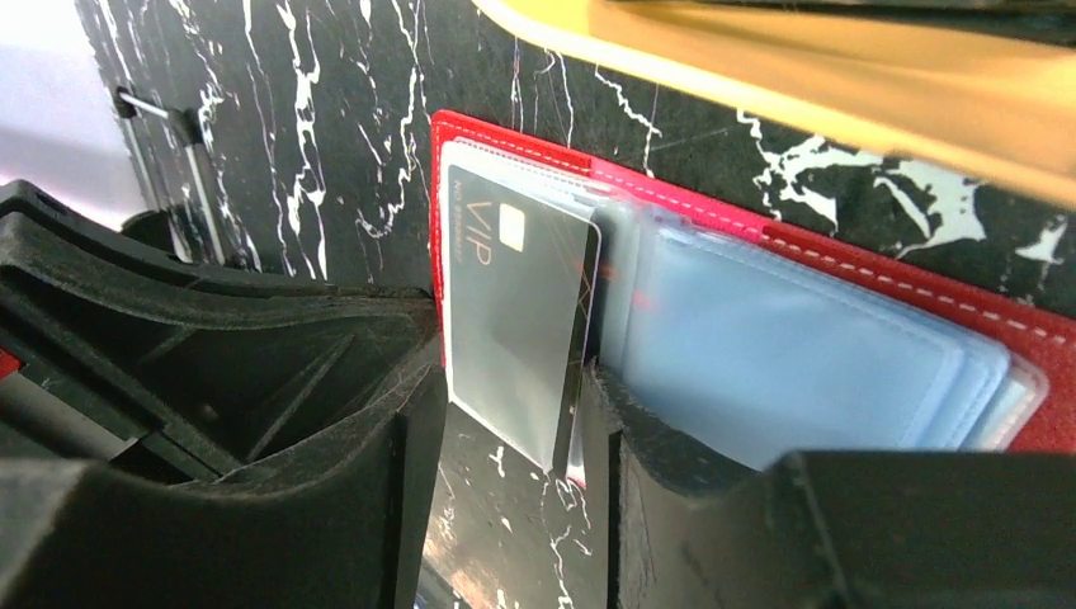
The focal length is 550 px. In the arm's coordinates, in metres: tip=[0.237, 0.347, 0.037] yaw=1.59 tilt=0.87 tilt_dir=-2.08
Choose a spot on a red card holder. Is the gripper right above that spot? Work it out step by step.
Red card holder: at (1037, 333)
Where the gripper would land: (533, 362)
Gap right in the image ~ 0.096 m
Gap up in the image ~ 0.043 m
Image right, in the arm's axes = (cos(yaw), sin(yaw)) = (cos(1.59), sin(1.59)) = (-0.019, 1.000)
Image up, in the arm's axes = (-sin(yaw), cos(yaw)) = (-1.000, -0.019)
Move = gap right * image right + gap up * image up = 0.096 * (-0.019, 1.000) + 0.043 * (-1.000, -0.019) = (-0.045, 0.095) m
Goal = tip + move = (0.237, 0.347) + (-0.045, 0.095) = (0.192, 0.442) m
Distance to move = sqrt((-0.045)**2 + 0.095**2) = 0.105 m
Lined up (within 0.02 m)? 0.105 >= 0.02, so no
